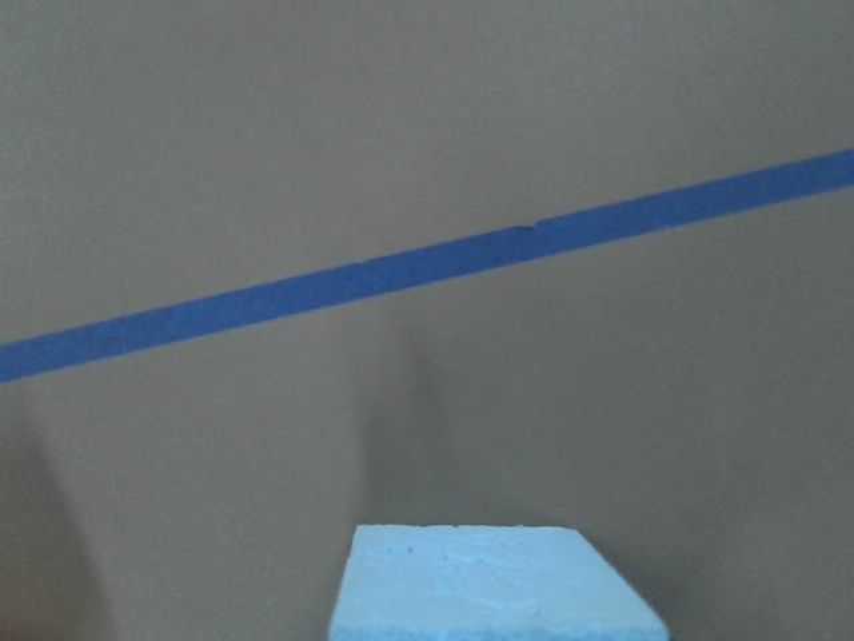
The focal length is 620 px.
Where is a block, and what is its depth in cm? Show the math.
Position in the image: (431, 581)
Edge pixels: (342, 582), (626, 582)
Apparent size = 626 - 342 = 284 px
Real size ≈ 5.8 cm
Depth = focal length * real size / apparent size = 620 * 5.8 / 284 = 12.7 cm
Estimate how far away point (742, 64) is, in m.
0.170
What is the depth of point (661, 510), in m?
0.168
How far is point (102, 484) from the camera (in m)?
0.165
